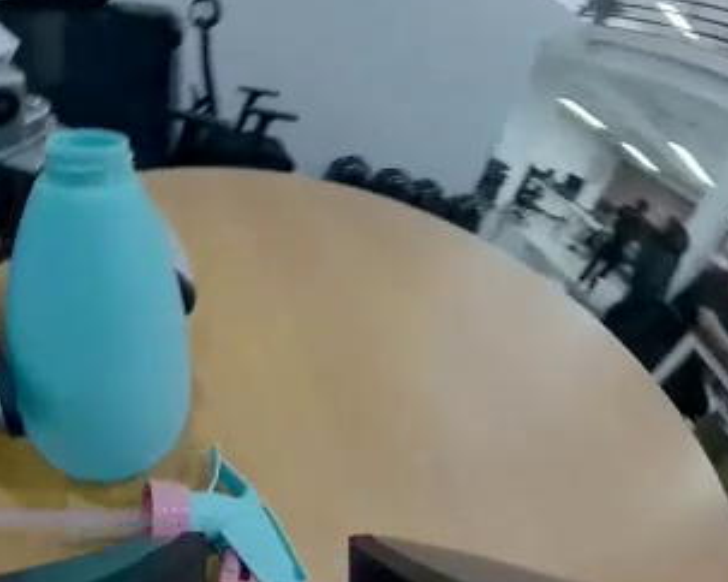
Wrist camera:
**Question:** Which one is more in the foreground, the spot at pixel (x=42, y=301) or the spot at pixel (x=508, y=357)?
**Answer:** The spot at pixel (x=42, y=301).

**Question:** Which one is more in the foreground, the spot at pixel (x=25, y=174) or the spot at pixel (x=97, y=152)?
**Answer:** The spot at pixel (x=97, y=152).

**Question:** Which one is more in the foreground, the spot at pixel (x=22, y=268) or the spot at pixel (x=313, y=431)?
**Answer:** The spot at pixel (x=22, y=268).

